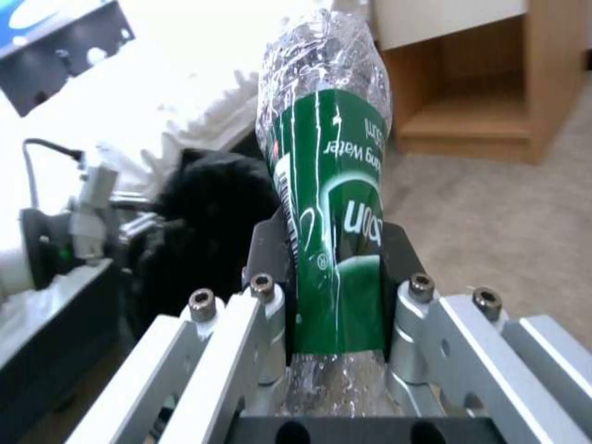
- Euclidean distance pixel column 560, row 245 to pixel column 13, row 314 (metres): 1.00
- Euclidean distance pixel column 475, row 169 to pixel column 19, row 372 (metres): 1.10
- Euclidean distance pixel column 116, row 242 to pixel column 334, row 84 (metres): 0.36
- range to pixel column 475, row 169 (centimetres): 82
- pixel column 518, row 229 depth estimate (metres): 0.63
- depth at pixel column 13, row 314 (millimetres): 519
